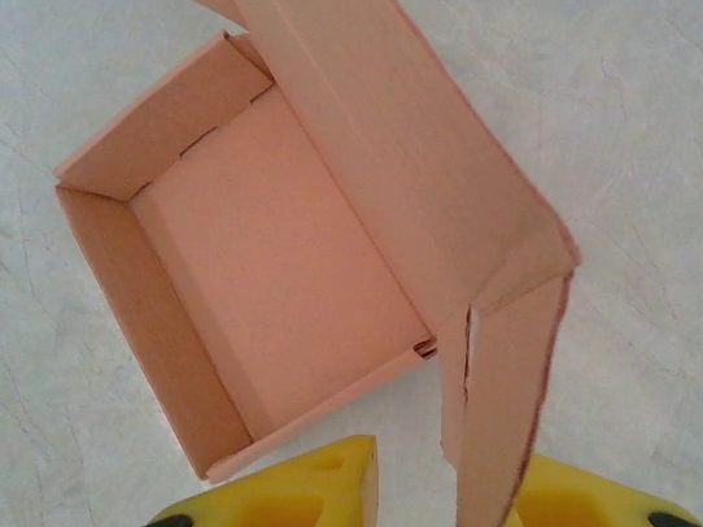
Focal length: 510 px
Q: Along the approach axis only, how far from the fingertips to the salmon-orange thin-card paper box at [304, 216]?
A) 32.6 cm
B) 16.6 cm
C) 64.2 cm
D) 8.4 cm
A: B)
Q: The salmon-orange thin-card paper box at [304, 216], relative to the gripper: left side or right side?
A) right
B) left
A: B)
